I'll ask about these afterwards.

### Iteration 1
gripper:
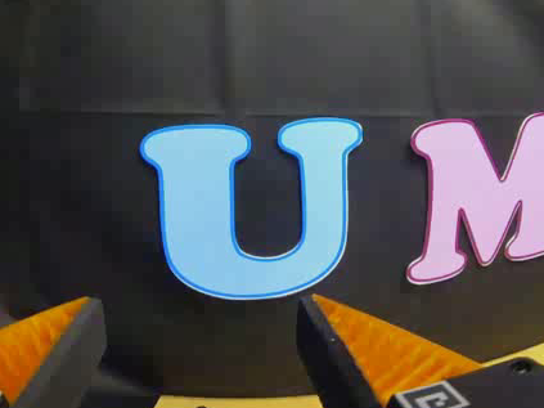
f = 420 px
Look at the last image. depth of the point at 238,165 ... 63.1 cm

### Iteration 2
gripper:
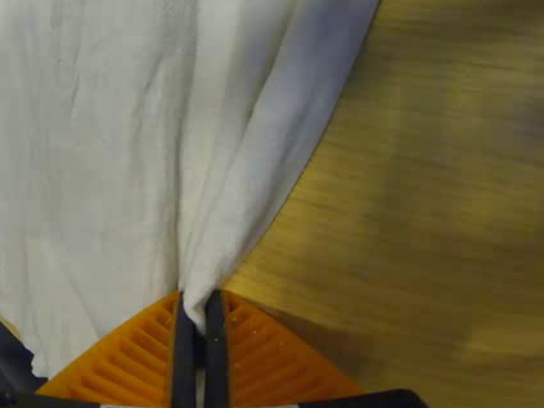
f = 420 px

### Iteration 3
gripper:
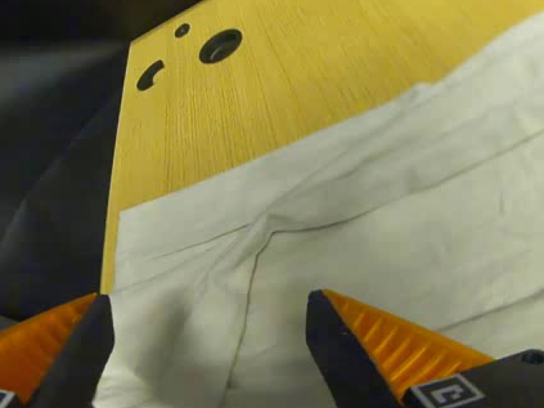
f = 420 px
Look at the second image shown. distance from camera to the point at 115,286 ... 17.6 cm
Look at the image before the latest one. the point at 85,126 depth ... 16.7 cm
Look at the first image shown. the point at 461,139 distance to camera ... 61.7 cm
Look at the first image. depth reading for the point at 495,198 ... 62.5 cm
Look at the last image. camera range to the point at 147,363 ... 24.6 cm
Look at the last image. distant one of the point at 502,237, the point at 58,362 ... the point at 502,237
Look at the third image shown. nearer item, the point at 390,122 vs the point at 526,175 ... the point at 526,175
